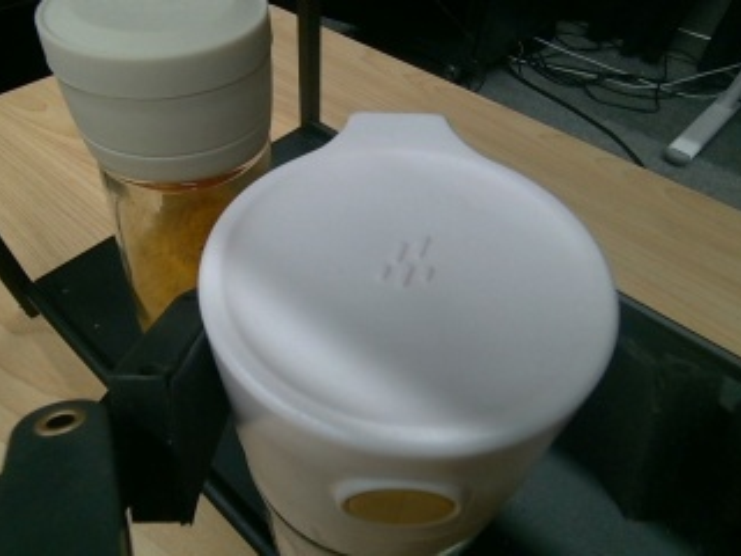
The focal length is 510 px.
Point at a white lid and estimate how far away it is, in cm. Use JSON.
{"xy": [408, 286], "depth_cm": 6.8}
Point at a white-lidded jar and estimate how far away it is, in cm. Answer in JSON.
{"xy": [158, 63], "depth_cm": 11.1}
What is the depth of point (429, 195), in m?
0.079
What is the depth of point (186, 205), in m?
0.145
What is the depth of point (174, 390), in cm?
6.7
